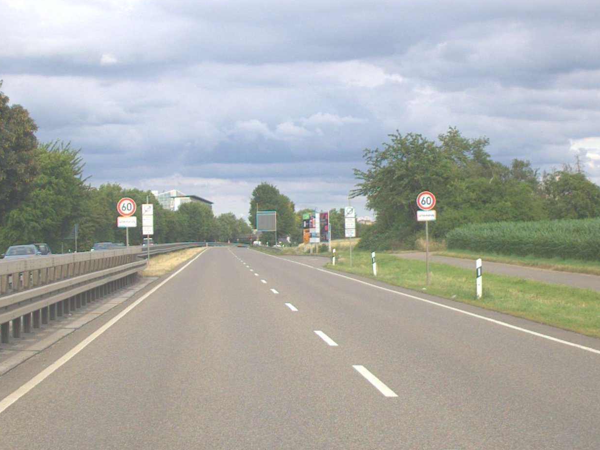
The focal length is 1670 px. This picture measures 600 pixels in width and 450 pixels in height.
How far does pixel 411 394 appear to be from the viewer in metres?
16.1

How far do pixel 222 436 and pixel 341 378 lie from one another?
5.19 m

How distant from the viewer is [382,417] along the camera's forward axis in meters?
14.0

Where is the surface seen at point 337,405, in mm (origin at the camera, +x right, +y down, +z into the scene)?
(332, 1608, 15005)

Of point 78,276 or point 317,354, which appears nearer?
point 317,354

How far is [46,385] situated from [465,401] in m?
4.19

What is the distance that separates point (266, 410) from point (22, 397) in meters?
2.41

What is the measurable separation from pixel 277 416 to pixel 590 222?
60.6 metres

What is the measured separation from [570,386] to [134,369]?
493cm

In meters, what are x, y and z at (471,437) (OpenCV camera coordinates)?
(1.30, 1.60, 12.70)

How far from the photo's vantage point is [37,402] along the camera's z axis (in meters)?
14.9

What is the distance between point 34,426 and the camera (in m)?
13.0

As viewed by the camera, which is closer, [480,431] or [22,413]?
[480,431]

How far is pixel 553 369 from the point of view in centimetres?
1927

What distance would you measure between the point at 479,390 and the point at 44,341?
332 inches

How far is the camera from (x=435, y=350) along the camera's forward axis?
22.2 meters

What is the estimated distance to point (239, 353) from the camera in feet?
70.2

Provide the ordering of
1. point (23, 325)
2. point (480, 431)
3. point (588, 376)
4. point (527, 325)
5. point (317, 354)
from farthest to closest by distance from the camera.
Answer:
point (527, 325) > point (23, 325) > point (317, 354) > point (588, 376) > point (480, 431)

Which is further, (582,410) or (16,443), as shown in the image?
(582,410)

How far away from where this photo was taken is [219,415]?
14094 millimetres

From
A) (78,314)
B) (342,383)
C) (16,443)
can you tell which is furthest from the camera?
(78,314)

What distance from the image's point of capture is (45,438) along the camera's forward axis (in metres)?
12.2

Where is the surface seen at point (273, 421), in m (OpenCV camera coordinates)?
(-0.21, 1.59, 13.65)
